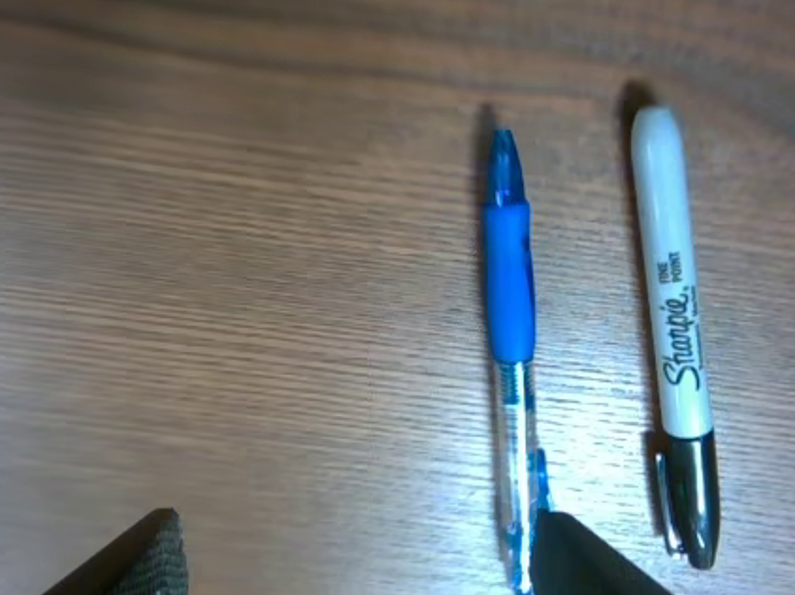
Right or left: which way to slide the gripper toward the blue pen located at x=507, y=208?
Going by the photo, right.
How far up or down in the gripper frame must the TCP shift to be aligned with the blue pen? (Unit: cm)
A correction of 3.5 cm up.
